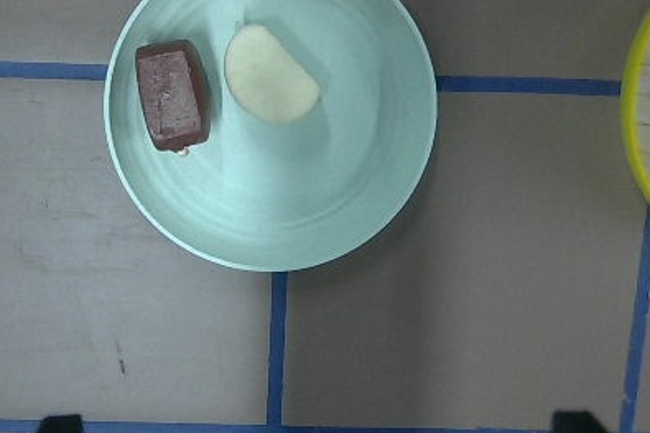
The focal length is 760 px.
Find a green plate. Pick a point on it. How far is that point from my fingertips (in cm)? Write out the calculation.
Where the fingertips would meet: pixel (311, 430), depth ≈ 16.0 cm
Green plate: pixel (265, 196), depth ≈ 48.7 cm
Ahead = object depth − fingertip depth = 48.7 − 16.0 = 32.7 cm
Right of the fingertips ≈ -0.5 cm
Down from the fingertips ≈ -3.1 cm
Total distance = √(ahead² + right² + down²) = √(32.7² + (-0.5)² + (-3.1)²) = 32.9 cm
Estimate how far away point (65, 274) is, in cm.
49.7
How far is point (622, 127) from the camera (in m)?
0.475
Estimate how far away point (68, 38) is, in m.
0.474
